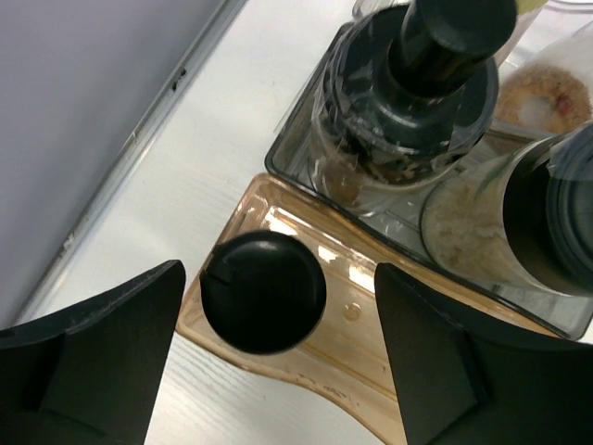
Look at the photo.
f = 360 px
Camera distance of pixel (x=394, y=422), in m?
0.215 meters

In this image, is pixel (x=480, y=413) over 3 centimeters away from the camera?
yes

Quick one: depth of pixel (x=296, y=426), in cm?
21.5 centimeters

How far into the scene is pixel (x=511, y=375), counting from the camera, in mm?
57 millimeters

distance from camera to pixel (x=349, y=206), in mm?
182 millimeters

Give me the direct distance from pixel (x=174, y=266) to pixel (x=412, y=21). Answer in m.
0.114 meters

